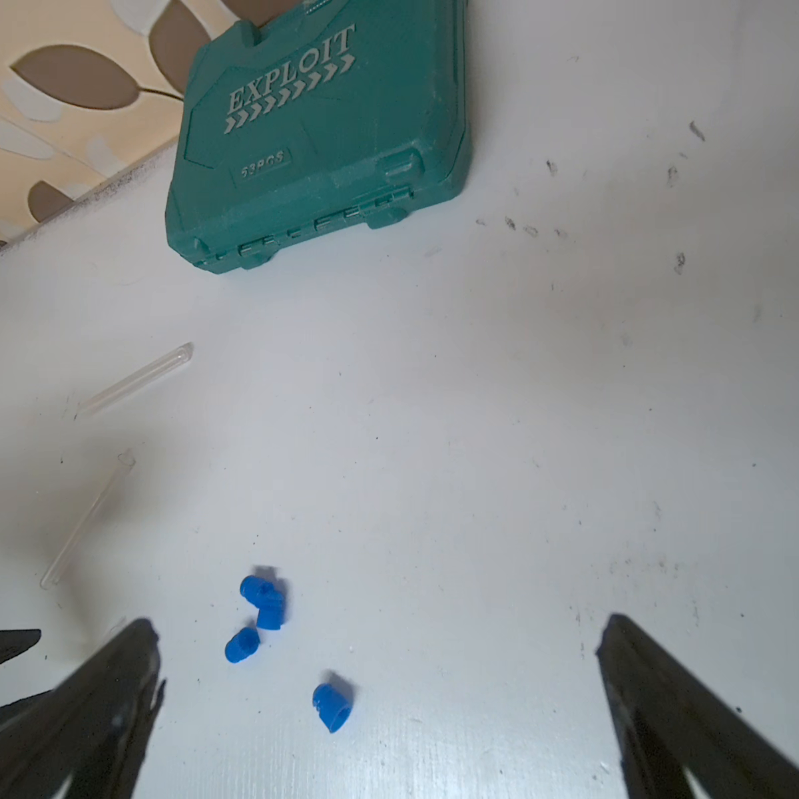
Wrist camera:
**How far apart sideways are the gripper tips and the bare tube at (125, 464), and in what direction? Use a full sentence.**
Relative to the jaws, the side-to-side position of the bare tube at (125, 464) is 23.0 cm to the left.

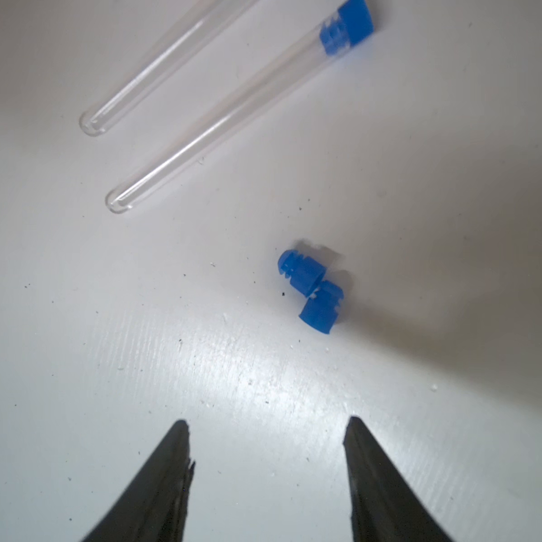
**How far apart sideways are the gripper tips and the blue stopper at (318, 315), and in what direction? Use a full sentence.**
Relative to the jaws, the side-to-side position of the blue stopper at (318, 315) is 2.7 cm to the right.

